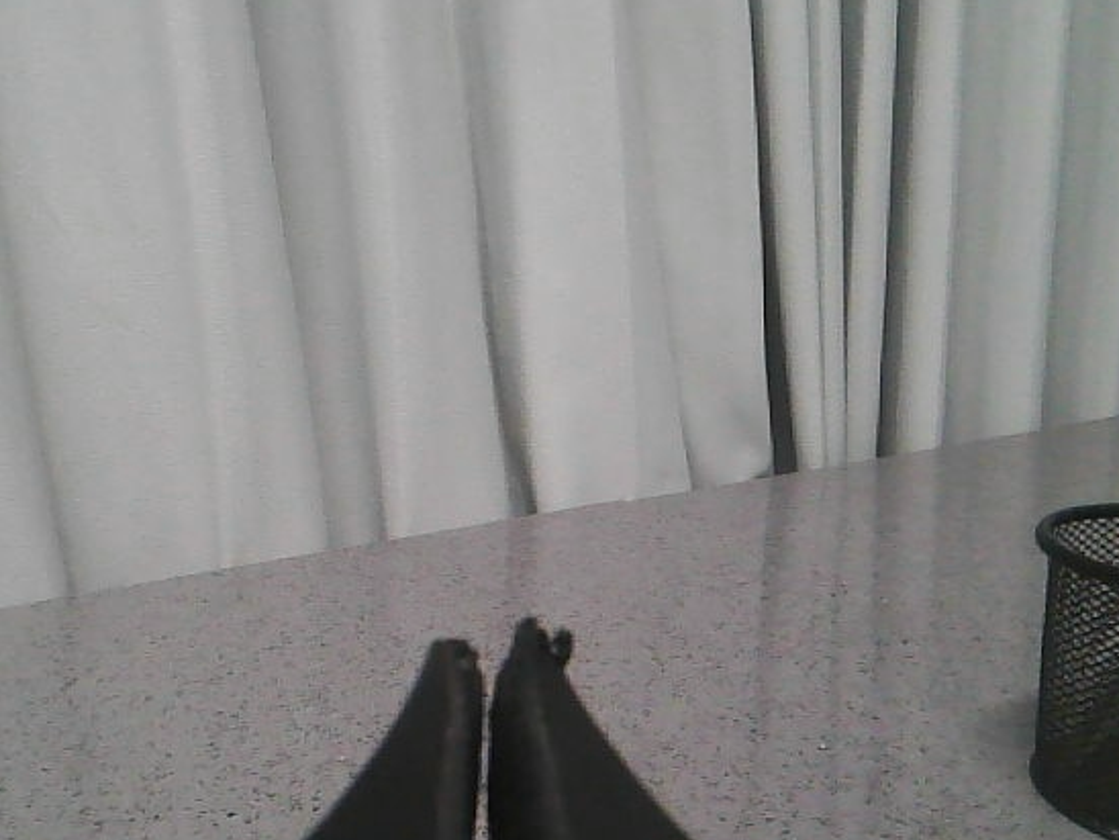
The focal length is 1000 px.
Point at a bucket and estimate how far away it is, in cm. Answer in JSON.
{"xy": [1095, 661], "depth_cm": 34.4}
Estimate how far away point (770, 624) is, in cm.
52.7
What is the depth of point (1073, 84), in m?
0.862
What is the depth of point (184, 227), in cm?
57.6
